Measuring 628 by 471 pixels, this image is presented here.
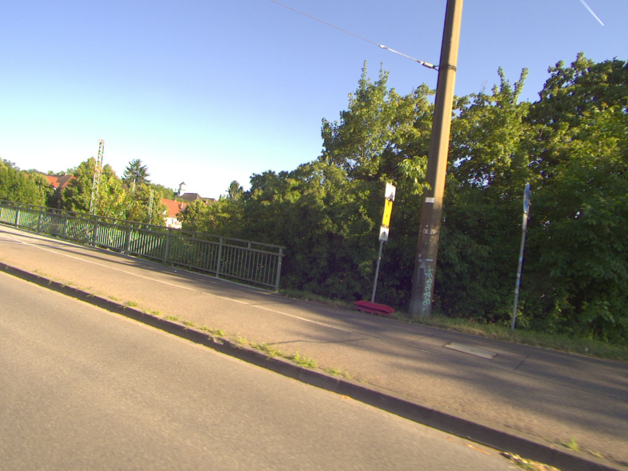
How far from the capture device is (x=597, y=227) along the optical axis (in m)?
8.07

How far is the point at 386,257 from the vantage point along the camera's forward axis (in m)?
10.4

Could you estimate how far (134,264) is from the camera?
12356 millimetres

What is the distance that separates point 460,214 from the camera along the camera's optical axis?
1021cm

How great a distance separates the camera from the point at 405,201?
10.1 m

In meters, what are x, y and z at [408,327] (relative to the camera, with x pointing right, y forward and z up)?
(1.92, 7.81, -1.79)

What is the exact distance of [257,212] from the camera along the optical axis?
13.0 m

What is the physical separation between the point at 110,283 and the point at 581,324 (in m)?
11.1

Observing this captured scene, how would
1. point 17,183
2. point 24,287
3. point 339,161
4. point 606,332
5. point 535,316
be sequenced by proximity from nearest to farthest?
point 24,287 → point 606,332 → point 535,316 → point 339,161 → point 17,183

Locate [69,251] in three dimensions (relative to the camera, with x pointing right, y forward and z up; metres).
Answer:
(-8.32, 13.26, -0.51)

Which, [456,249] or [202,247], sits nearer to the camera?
[456,249]

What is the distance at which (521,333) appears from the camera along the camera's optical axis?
8.51 m

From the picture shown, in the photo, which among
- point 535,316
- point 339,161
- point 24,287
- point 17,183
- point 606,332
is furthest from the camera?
point 17,183

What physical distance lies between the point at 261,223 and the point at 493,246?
6841 millimetres

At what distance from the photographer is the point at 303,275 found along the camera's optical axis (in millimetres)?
11319

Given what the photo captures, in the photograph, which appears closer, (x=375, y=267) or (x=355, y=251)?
(x=355, y=251)

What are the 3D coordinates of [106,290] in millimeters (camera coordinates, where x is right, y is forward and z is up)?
(-3974, 7440, -1015)

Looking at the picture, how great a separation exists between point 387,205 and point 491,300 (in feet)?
11.2

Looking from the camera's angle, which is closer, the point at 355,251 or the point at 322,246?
the point at 355,251

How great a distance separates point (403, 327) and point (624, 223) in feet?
16.9

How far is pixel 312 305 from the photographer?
29.4 ft

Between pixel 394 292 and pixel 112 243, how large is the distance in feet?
35.7

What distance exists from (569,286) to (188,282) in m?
9.37
